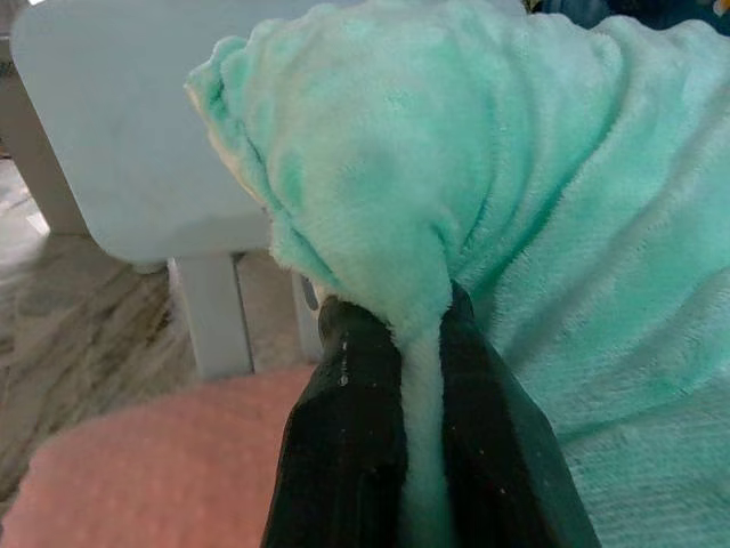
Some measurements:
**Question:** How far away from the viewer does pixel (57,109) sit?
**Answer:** The camera is separated from pixel (57,109) by 32.5 cm.

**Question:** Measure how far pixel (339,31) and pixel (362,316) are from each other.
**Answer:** A string stretched from pixel (339,31) to pixel (362,316) would measure 6.8 cm.

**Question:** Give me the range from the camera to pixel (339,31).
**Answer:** The depth of pixel (339,31) is 10.5 cm.

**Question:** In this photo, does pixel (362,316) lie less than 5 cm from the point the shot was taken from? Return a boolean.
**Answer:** false

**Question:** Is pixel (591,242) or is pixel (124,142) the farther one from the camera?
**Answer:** Looking at pixel (591,242) and pixel (124,142), the one further back is pixel (124,142).

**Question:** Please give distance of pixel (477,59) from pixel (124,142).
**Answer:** The estimated distance from pixel (124,142) to pixel (477,59) is 31.7 cm.

